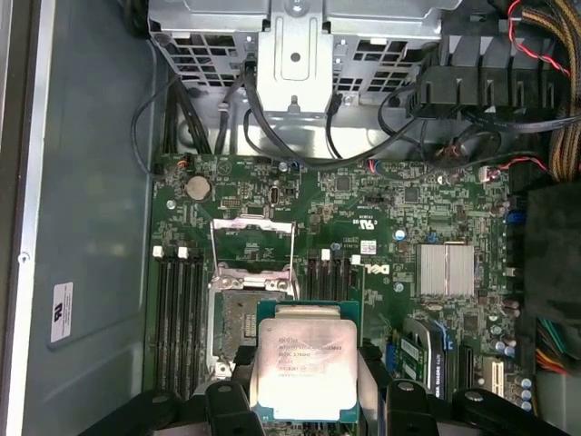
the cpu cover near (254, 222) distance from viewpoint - 0.30 m
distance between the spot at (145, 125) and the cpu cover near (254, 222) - 0.12 m
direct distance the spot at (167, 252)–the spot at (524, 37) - 0.29 m
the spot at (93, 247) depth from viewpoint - 0.22 m
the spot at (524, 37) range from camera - 0.23 m
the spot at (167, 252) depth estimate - 0.29 m
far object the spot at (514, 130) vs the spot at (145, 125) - the spot at (145, 125)
